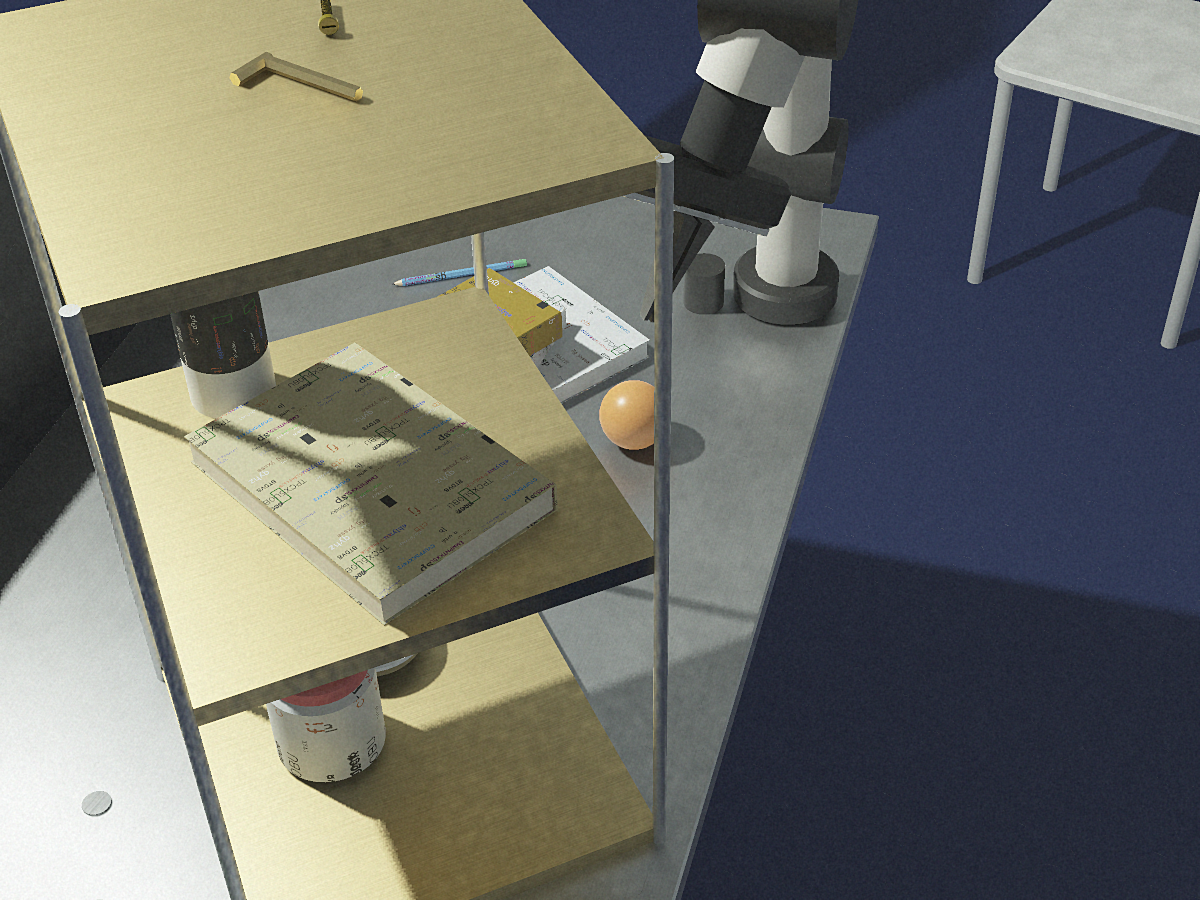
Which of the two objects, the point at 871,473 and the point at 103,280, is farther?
the point at 871,473

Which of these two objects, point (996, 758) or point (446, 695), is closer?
point (446, 695)

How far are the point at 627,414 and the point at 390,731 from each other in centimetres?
38.8

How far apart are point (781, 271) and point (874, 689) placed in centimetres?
94.1

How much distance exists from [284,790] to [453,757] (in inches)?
5.12

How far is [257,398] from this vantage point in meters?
1.128

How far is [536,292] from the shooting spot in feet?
5.662

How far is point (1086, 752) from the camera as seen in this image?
2343mm

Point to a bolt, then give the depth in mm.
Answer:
[327, 19], 952 mm

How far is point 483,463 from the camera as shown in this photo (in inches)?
42.29

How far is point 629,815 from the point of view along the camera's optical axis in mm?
1241

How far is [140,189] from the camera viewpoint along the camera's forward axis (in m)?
0.840

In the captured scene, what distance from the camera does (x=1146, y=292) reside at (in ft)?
10.337

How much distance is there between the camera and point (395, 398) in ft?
3.691

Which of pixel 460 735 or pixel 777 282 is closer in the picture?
pixel 460 735

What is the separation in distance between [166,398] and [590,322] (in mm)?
604

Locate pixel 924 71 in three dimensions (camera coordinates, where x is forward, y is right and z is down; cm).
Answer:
(379.7, 74.1, -86.5)

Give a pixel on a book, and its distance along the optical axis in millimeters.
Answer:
[372, 480], 1064 millimeters

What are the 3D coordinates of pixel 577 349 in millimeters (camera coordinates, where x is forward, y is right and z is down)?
(1653, -22, -100)
